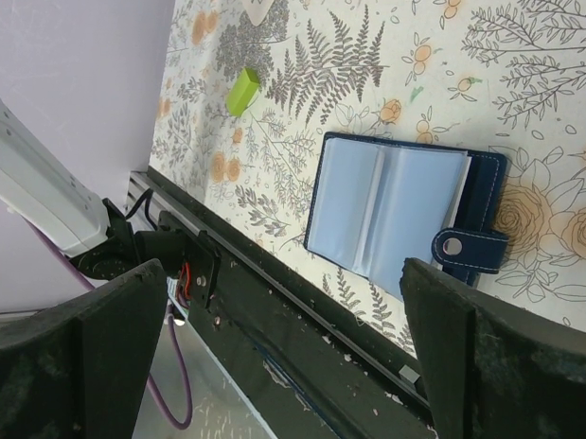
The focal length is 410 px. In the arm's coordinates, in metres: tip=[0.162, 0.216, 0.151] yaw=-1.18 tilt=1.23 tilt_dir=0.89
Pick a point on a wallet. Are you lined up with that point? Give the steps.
Wallet: at (406, 195)
Where the gripper would land, going straight down: (464, 262)
Error right in the image ≈ -0.044 m
Error up in the image ≈ 0.042 m
Image right, in the arm's axes = (cos(yaw), sin(yaw)) = (cos(-1.18), sin(-1.18)) = (0.381, -0.925)
Image up, in the arm's axes = (-sin(yaw), cos(yaw)) = (0.925, 0.381)
Move = error right × image right + error up × image up = -0.044 × (0.381, -0.925) + 0.042 × (0.925, 0.381) = (0.022, 0.057) m
Target = tip + move = (0.162, 0.216) + (0.022, 0.057) = (0.184, 0.273) m
Length of the move = √(0.022² + 0.057²) = 0.061 m
Lined up (within 0.02 m)? 0.061 ≥ 0.02, so no
